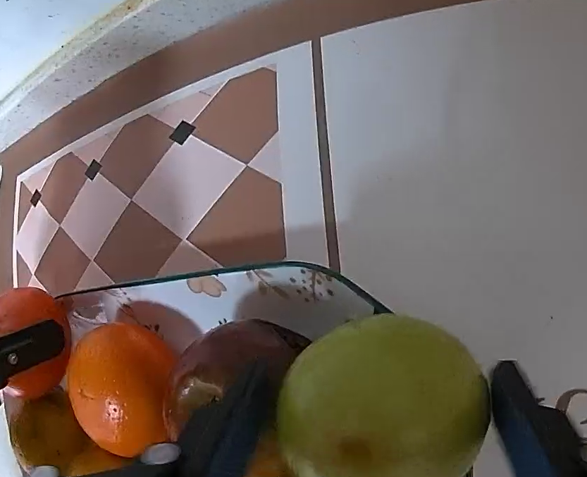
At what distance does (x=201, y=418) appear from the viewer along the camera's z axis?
93 mm

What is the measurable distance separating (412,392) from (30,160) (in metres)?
0.356

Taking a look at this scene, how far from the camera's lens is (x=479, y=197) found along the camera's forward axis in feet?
0.522

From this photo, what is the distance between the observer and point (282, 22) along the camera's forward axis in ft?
0.693

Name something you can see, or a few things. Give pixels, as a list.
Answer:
- glass plate (268, 271)

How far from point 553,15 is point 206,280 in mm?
192

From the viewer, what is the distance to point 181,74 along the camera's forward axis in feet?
0.788

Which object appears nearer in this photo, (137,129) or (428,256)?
(428,256)

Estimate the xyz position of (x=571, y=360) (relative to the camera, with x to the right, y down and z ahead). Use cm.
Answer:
(10.3, 4.6, 13.5)

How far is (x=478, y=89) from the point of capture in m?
0.163

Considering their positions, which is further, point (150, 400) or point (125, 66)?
point (125, 66)

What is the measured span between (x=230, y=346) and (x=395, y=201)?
0.088 metres

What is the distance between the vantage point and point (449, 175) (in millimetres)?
165

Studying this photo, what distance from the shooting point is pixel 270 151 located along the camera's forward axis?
20.5 centimetres

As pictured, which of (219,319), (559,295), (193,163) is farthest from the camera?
(193,163)

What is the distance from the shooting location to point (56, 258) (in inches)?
11.12

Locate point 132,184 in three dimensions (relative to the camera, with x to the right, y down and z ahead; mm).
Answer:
(-98, -32, 249)

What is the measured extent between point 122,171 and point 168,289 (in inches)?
4.05
